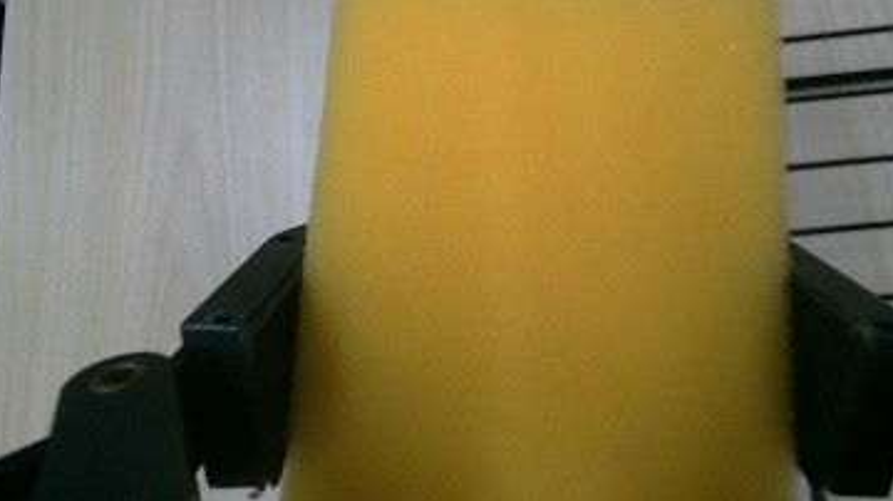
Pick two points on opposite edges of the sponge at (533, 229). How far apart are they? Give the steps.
Real size ~ 6.2 cm
Edge pixels: (308, 229), (785, 229)
Apparent size = 785 - 308 = 477 px
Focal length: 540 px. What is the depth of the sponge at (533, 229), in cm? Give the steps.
Depth = focal length * real size / apparent size = 540 * 6.2 / 477 = 7.0 cm
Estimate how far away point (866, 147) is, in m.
0.173
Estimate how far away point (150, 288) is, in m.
0.176
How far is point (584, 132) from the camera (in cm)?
6.7
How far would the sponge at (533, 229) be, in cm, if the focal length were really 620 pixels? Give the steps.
Depth = focal length * real size / apparent size = 620 * 6.2 / 477 = 8.1 cm
